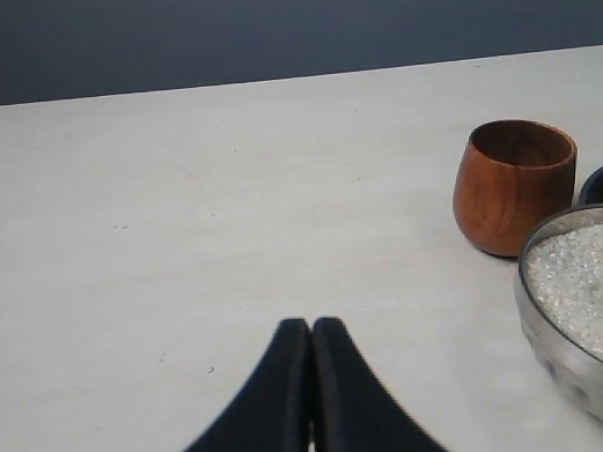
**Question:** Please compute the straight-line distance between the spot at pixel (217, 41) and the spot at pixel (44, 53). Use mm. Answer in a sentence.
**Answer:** A string stretched from the spot at pixel (217, 41) to the spot at pixel (44, 53) would measure 270 millimeters.

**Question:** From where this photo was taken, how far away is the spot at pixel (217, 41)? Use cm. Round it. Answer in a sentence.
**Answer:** The spot at pixel (217, 41) is at a depth of 91 centimeters.

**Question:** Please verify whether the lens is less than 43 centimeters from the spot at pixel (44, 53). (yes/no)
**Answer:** no

